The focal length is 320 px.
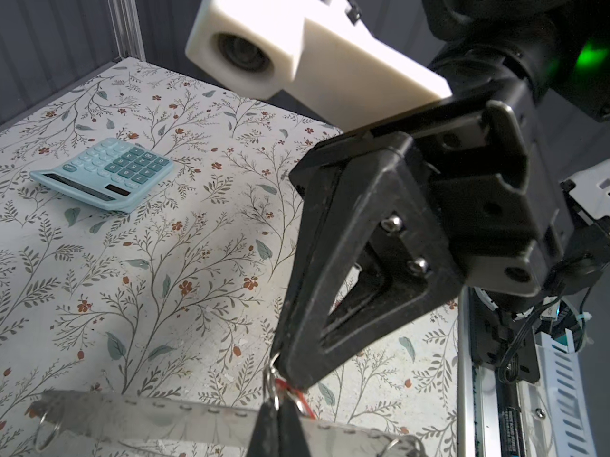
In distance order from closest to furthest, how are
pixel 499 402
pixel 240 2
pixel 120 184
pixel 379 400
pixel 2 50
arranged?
pixel 240 2 < pixel 379 400 < pixel 499 402 < pixel 120 184 < pixel 2 50

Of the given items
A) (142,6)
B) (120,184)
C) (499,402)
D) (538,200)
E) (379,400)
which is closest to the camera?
(538,200)

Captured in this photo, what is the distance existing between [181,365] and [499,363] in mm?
341

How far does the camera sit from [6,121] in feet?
1.618

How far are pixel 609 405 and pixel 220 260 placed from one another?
459 mm

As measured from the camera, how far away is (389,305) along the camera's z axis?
0.133 metres

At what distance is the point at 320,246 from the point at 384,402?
0.270 meters

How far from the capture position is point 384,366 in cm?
35.1

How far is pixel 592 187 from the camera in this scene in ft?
1.079

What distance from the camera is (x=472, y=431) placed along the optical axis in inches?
12.94

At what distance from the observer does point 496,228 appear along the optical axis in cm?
12.0

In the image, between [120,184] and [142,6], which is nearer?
[120,184]

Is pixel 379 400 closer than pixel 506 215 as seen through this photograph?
No

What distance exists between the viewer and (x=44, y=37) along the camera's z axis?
521 mm

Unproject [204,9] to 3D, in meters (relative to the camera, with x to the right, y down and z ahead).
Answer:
(-0.028, -0.056, 0.087)

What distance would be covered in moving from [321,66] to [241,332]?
28.8 cm

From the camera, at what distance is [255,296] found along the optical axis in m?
0.371

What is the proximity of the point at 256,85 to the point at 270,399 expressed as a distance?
0.313 ft

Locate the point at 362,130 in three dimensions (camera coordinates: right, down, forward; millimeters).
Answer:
(23, -38, 139)

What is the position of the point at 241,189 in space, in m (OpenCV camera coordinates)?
(-0.098, -0.055, 0.479)

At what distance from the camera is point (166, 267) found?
37.1 cm

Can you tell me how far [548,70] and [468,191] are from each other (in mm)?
91

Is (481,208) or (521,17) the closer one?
(481,208)
